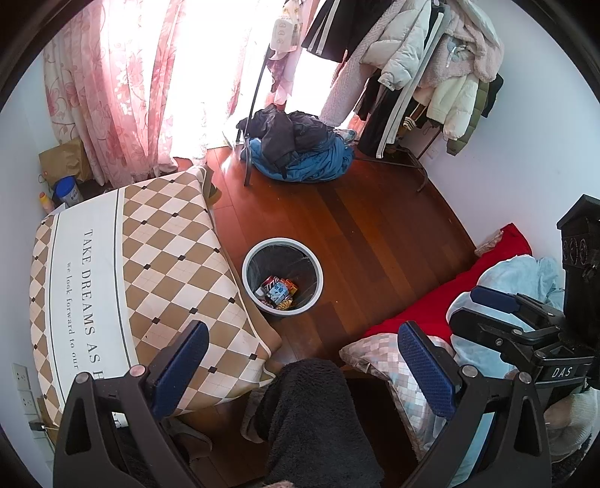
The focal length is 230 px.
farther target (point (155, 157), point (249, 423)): point (155, 157)
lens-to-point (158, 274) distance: 42.2 cm
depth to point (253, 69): 85.1 cm
